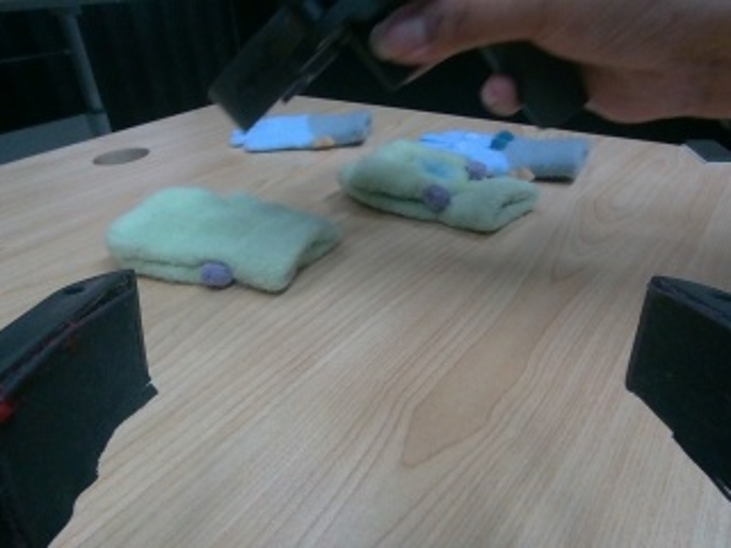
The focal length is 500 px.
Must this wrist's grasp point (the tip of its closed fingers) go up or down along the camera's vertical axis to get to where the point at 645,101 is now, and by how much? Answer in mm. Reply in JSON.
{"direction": "up", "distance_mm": 72}

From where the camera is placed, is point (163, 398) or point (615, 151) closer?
point (163, 398)

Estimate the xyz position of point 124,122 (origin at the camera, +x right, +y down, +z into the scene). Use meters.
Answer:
(-0.821, -0.518, 1.643)

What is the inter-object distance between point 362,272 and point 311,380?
7.9cm

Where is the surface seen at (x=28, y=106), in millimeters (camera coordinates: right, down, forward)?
(-1026, -512, 1448)

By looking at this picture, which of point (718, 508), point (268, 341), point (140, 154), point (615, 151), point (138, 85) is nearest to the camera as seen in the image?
point (718, 508)

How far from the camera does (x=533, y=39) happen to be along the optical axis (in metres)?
0.176

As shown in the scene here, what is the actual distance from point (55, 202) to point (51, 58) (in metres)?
1.436

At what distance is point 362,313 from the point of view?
22.4 cm

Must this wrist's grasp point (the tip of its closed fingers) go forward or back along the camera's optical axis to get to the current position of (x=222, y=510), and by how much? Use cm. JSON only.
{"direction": "forward", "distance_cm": 2.9}

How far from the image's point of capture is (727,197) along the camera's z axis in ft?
1.032

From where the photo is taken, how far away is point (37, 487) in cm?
6.0

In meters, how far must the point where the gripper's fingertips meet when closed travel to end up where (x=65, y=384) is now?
0.066

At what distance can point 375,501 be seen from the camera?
145 mm

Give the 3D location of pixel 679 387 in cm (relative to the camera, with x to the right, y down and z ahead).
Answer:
(5.0, 1.8, 8.1)

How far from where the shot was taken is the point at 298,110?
55.3 cm

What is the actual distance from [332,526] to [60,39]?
1.765 m

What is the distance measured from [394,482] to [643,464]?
0.076 metres

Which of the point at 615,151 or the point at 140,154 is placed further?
the point at 140,154

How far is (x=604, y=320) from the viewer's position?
214mm

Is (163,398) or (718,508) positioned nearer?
(718,508)

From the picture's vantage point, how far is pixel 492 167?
0.349 m

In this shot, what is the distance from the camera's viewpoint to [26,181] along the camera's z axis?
394 millimetres

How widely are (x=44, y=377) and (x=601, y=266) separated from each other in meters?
0.248

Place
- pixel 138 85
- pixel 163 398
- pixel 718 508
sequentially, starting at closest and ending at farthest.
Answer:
pixel 718 508 → pixel 163 398 → pixel 138 85

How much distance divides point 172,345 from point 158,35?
1.753 m

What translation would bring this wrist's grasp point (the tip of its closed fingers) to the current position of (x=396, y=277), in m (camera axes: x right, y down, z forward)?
(0.011, -0.006, 0.135)
